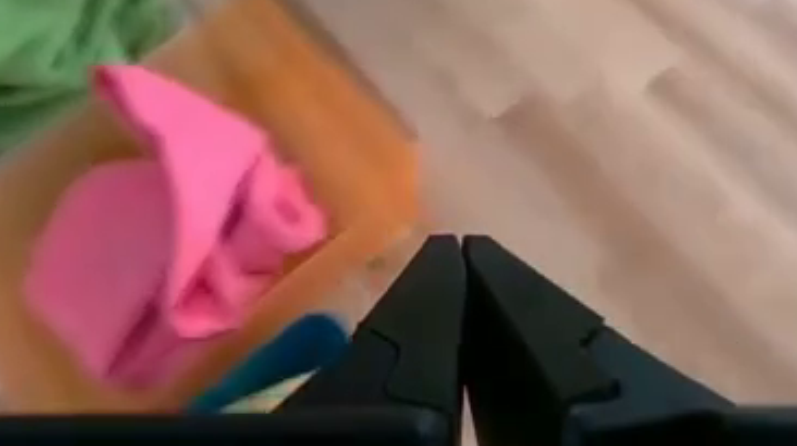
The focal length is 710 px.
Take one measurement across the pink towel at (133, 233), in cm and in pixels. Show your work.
Physical size ≈ 16.8 cm
Edge pixels: (49, 322), (241, 120)
Size in pixels = √((241 − 49)² + (322 − 120)²) = 279 px
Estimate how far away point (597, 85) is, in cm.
47.4
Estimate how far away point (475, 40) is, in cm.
50.6
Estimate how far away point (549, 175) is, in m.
0.451
